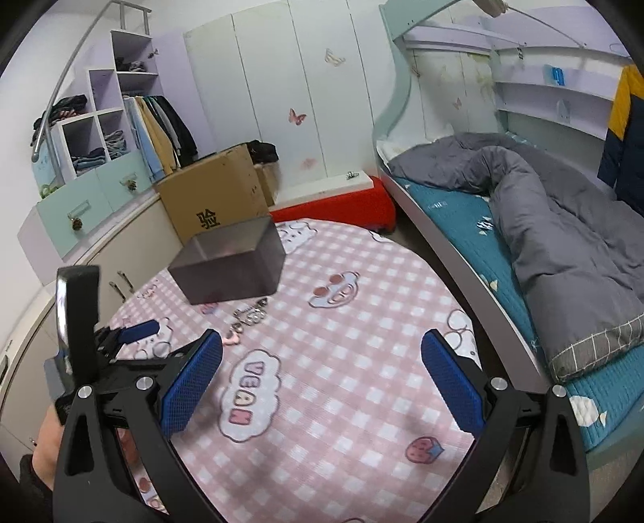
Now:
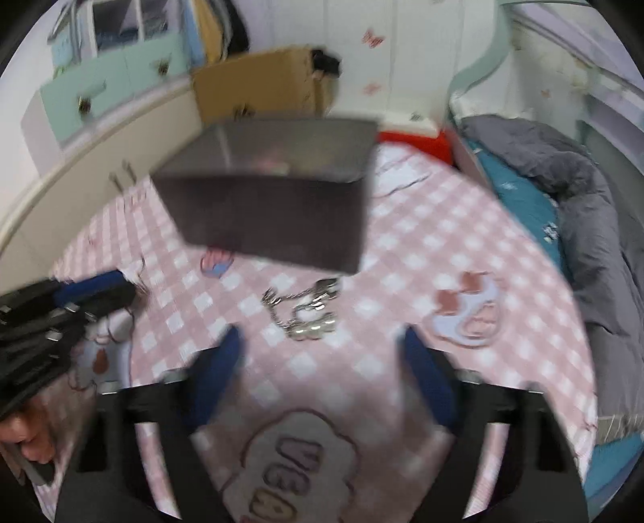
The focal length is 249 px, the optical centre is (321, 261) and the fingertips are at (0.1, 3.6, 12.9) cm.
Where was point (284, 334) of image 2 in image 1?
[244, 325]
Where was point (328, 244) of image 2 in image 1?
[255, 281]
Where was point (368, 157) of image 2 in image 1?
[266, 234]
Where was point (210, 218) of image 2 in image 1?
[202, 288]
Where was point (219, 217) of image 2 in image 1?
[207, 286]
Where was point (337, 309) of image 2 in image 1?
[266, 309]
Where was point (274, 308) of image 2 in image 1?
[238, 317]
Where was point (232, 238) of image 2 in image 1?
[214, 295]
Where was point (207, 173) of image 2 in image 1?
[197, 262]
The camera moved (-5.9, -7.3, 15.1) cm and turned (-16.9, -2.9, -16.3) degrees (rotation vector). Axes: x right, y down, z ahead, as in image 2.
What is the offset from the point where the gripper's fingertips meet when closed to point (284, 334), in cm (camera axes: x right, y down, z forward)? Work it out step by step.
Match in image 1: (244, 325)
Lens distortion: small
Without the rotation = (244, 325) rotated by (16.9, 2.9, 16.3) degrees = (255, 229)
Shift in y = 229 − 334 = -105 px
Pixels from centre = 229 − 261 = -32 px
Depth = (focal length × move down − pixels from centre × move ahead) ÷ shift = (249 × (-7.3) − (-32) × 15.1) ÷ (-105) = (-1817.7 − (-483.2)) ÷ (-105) = -1334.5 ÷ (-105) = 12.7 cm
Right of the camera ≈ -2.0 cm
Down from the camera ≈ 3.9 cm
From the fingertips = (right, down, depth) − fingertips = (-2.0, 3.9, 12.7) − (0.1, 3.6, 12.9) = (-2.1, 0.3, -0.2) cm
If I closed now, would that point be between the fingertips? maybe
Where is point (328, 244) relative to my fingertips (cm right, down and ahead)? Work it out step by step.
Match in image 1: (255, 281)
Lens distortion: small
Without the rotation = (255, 281) rotated by (16.9, 2.9, 16.3) degrees = (274, 190)
Shift in x = 274 − 328 = -54 px
Pixels from centre = 274 − 321 = -47 px
Depth = (focal length × move right − pixels from centre × move ahead) ÷ shift = (249 × (-5.9) − (-47) × 15.1) ÷ (-54) = (-1469.1 − (-709.7)) ÷ (-54) = -759.4 ÷ (-54) = 14.1 cm
Right of the camera = (x − centre x) × depth ÷ focal length = (328 − 321) × 14.1 ÷ 249 = 0.4 cm
Down from the camera = (y − centre y) × depth ÷ focal length = (244 − 261) × 14.1 ÷ 249 = -1.0 cm
From the fingertips = (right, down, depth) − fingertips = (0.4, -1.0, 14.1) − (0.1, 3.6, 12.9) = (0.3, -4.6, 1.2) cm
If I closed now, would that point be between the fingertips? no
